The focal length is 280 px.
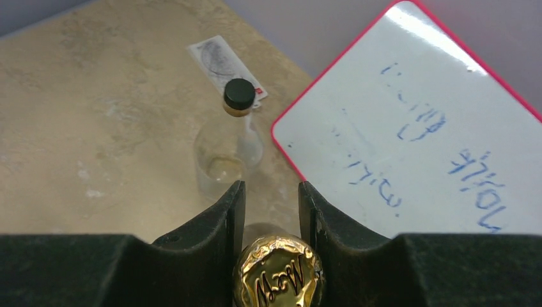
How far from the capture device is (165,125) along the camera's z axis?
0.486 meters

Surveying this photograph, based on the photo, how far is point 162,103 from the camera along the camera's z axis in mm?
500

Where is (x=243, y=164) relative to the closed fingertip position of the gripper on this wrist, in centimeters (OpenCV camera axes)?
(-4.0, -0.8, 20.3)

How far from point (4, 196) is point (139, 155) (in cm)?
18.3

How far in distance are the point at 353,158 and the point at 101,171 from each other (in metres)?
0.395

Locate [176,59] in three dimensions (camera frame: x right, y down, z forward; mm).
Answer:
(-196, -193, 542)

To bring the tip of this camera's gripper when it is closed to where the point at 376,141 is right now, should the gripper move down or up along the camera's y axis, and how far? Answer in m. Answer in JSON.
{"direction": "up", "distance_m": 0.041}

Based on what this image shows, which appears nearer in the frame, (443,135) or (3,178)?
(443,135)

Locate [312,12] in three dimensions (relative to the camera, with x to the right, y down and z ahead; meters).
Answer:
(0.067, -0.266, 0.505)

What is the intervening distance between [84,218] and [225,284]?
411 mm

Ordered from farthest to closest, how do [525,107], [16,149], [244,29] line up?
[244,29] > [16,149] > [525,107]

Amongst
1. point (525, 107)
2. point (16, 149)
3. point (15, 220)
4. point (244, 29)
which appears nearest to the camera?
point (525, 107)

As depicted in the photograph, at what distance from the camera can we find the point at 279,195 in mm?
484

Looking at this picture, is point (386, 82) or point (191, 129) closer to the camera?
point (386, 82)

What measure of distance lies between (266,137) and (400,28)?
0.276 m

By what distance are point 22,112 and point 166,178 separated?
25.0cm

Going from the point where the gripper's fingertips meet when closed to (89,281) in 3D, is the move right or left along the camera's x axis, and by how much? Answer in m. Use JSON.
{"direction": "left", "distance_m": 0.020}

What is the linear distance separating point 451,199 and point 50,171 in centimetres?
58.4

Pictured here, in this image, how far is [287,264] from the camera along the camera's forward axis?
0.267ft

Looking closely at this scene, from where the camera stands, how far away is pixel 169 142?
0.475 metres

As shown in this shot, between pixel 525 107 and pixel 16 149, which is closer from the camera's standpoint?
pixel 525 107

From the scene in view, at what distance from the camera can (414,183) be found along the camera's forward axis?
0.396 m

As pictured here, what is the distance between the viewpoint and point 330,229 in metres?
0.083

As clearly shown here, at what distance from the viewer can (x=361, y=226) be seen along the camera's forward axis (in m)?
0.085

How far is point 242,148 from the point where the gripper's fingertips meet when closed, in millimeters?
183

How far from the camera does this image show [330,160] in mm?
454

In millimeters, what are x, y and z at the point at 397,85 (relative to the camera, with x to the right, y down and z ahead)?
(173, -104, 394)
